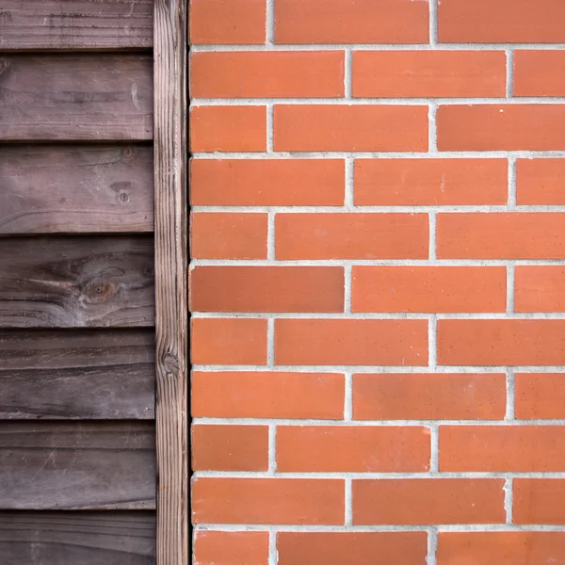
Quick question, how long is the orange brick at pixel x=352, y=448? Round it. 22 centimetres
Give the depth of the orange brick at pixel x=352, y=448 relative to the camera. Round it. 110 centimetres
